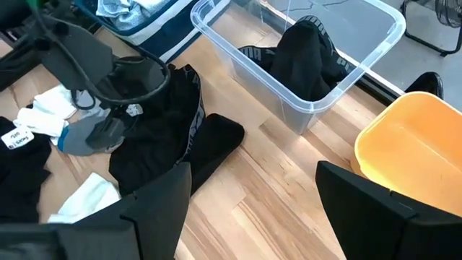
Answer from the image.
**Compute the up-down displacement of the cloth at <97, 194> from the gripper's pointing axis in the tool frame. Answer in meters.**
Down 0.201 m.

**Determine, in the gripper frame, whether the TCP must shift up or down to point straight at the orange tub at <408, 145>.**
Down.

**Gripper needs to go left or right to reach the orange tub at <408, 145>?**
Right.

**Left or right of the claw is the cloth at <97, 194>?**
Left.

